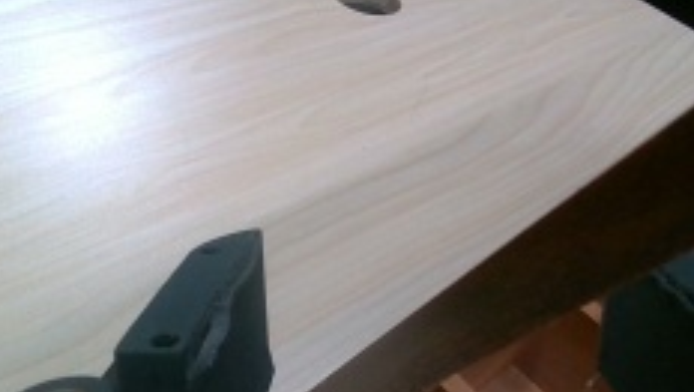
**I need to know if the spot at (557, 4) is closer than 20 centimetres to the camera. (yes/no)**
No.

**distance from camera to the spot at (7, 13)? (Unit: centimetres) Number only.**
37.6

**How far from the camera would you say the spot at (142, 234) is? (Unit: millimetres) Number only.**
277

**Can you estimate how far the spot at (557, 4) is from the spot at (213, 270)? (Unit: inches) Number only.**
20.1

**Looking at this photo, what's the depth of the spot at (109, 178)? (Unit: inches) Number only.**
11.7

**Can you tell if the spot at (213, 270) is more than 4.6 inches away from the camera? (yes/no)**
No.

